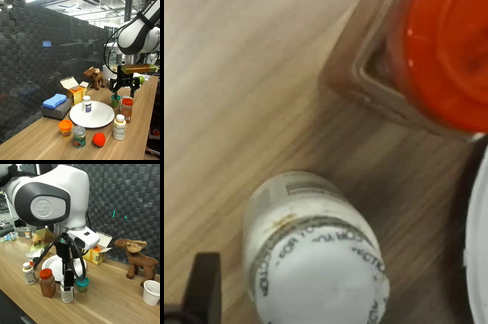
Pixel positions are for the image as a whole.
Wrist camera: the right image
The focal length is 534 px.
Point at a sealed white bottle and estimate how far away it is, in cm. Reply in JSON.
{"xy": [319, 288], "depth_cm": 15.3}
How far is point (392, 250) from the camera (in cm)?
24.0
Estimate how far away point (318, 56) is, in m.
0.221
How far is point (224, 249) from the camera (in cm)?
23.9
